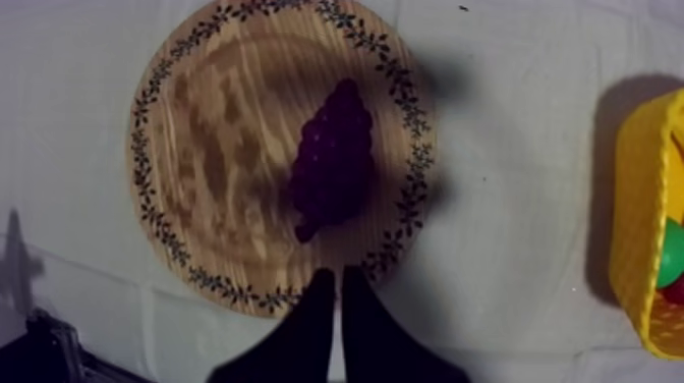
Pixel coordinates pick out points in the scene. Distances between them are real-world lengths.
The estimated distance from the point at [234, 231] to the point at [67, 277] is 11 in.
The point at [419, 301] lies at roughly 13 in from the camera.
In the real scene, the point at [415, 168] and the point at [449, 323] are separated by 6 in, point to point.
The z-distance from the camera to the point at [629, 124] is 11 in.
In camera coordinates, the point at [449, 323] has a depth of 13 in.
Measured from the camera, the point at [67, 277] is 16 in away.
Along the camera's viewing axis, the point at [415, 168] is 13 in out.
The Euclidean distance from the point at [419, 301] to the point at [629, 124] measures 9 in.
